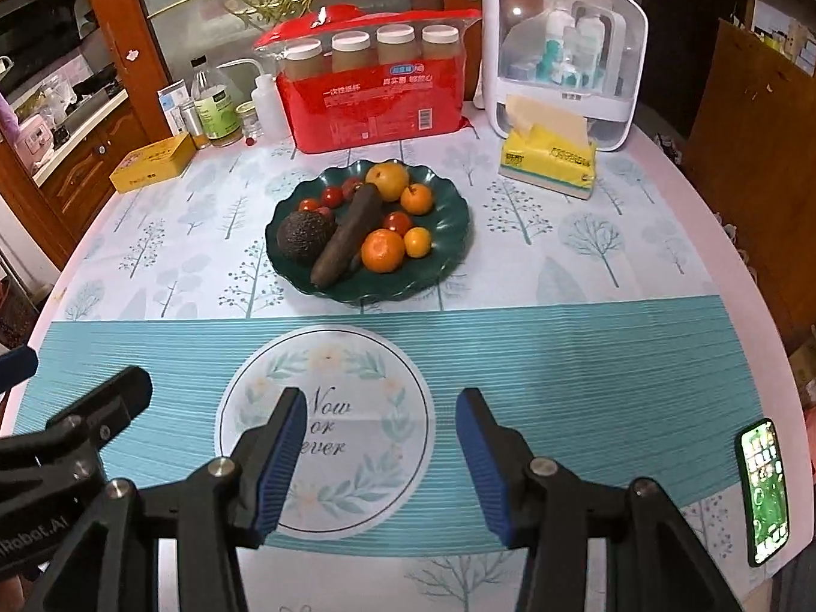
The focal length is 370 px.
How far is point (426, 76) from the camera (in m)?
0.463
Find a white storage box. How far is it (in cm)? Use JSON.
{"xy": [565, 61], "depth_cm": 41.7}
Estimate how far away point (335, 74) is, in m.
0.441
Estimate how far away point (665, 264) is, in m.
0.358
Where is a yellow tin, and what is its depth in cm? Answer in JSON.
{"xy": [154, 163], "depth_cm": 57.7}
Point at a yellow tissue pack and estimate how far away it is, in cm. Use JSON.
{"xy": [550, 160], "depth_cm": 42.3}
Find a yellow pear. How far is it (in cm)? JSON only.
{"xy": [387, 180], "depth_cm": 42.8}
